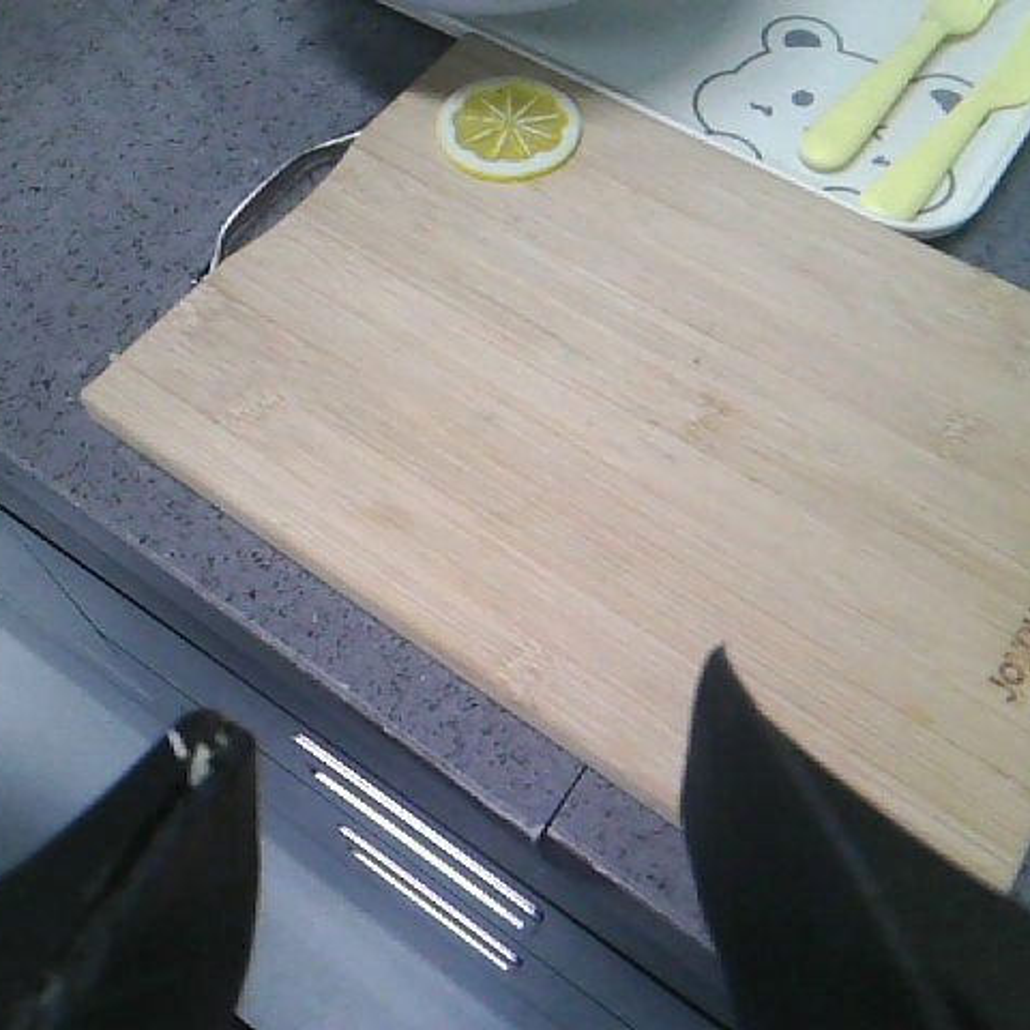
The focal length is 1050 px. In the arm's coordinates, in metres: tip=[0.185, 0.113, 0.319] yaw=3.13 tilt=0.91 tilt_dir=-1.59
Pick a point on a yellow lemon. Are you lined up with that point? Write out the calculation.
Yellow lemon: at (507, 129)
Going straight down, the gripper lands at: (471, 997)
Gap right in the picture ≈ 0.023 m
Gap up in the picture ≈ 0.318 m
Picture right, in the arm's axes = (cos(yaw), sin(yaw)) = (cos(3.13), sin(3.13)) = (-1.000, 0.012)
Picture up, in the arm's axes = (-sin(yaw), cos(yaw)) = (-0.012, -1.000)
Move = gap right × picture right + gap up × picture up = 0.023 × (-1.000, 0.012) + 0.318 × (-0.012, -1.000) = (-0.027, -0.318) m
Goal = tip + move = (0.185, 0.113) + (-0.027, -0.318) = (0.158, -0.205) m
Distance to move = √((-0.027)² + (-0.318)²) = 0.319 m
Lined up (within 0.02 m)? 0.319 ≥ 0.02, so no
